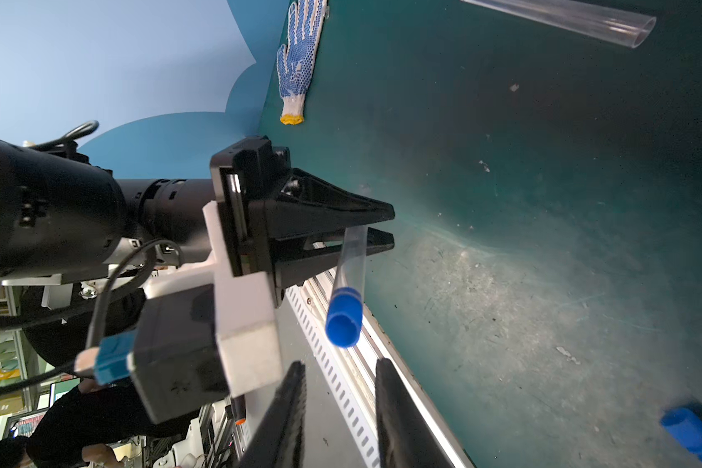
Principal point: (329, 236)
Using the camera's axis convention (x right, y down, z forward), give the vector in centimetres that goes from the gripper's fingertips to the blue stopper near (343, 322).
(0.3, -1.5, 1.1)
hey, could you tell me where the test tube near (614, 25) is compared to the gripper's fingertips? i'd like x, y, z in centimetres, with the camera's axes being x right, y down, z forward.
(18.1, -16.7, 8.5)
